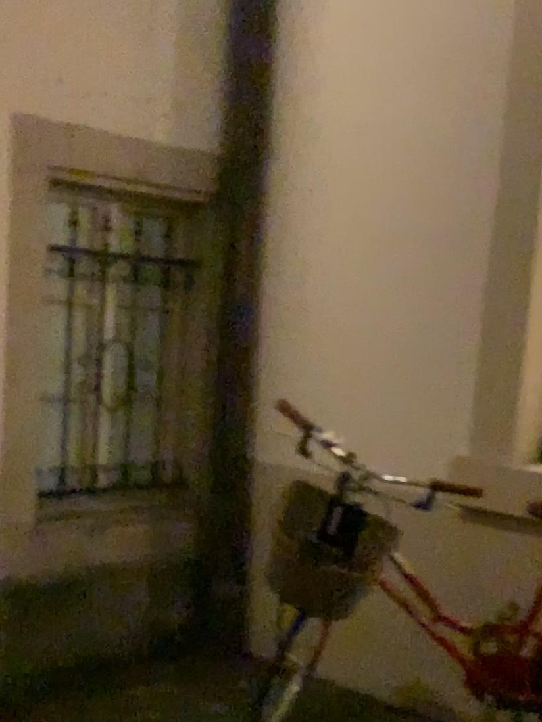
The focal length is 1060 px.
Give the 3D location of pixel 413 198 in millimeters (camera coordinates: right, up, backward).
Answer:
(471, 537, -3612)

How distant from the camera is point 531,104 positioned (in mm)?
3302

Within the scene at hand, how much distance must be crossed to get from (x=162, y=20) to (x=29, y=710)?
2485mm

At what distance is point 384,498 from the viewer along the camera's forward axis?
112 inches

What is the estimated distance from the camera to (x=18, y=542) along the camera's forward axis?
3.61 meters

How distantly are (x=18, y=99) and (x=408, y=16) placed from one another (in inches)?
51.7

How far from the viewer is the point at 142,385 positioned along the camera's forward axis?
13.8 feet

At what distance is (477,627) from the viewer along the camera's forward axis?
320cm

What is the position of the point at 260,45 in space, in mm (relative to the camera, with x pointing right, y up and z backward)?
(-43, 1184, -4101)

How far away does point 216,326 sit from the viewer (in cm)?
419

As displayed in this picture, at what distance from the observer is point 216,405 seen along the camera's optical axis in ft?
13.7

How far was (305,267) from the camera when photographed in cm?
396

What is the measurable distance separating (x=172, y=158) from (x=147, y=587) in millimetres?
1622

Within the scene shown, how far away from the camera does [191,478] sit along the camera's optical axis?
418 centimetres

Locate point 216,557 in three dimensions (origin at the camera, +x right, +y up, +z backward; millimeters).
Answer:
(-215, -778, -4135)
